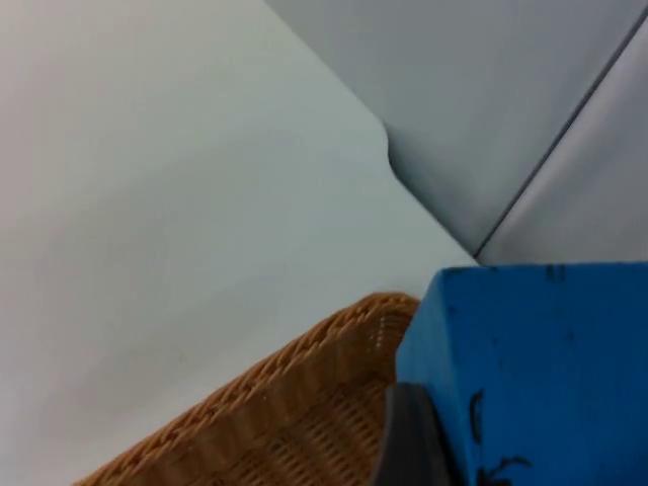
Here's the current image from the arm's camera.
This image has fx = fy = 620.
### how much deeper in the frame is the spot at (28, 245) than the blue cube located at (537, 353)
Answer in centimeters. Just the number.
36.5

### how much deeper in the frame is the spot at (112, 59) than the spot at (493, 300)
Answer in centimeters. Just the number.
45.5

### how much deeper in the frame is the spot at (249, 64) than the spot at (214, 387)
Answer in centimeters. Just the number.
14.1

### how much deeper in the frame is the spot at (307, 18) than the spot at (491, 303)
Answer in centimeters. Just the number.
46.1

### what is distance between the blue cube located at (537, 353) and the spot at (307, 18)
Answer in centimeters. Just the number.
52.0

